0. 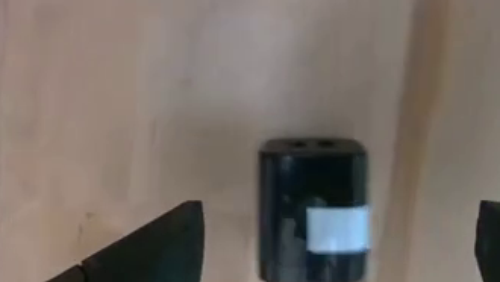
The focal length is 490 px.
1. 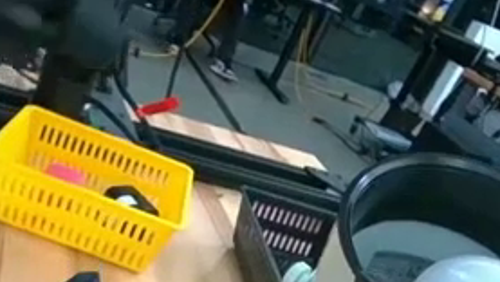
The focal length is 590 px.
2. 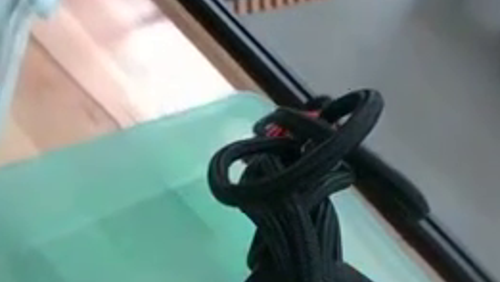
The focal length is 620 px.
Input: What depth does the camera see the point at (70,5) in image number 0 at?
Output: Looks like 16.2 centimetres.
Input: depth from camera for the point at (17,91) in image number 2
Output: Looks like 38.5 centimetres.
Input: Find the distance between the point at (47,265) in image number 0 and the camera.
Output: It's about 17.6 centimetres away.
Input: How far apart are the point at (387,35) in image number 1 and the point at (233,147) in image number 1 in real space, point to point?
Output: I get 413.2 centimetres.
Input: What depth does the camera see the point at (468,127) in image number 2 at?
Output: Close to 213.0 centimetres.
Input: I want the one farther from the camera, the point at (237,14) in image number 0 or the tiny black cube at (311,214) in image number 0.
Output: That's the point at (237,14) in image number 0.
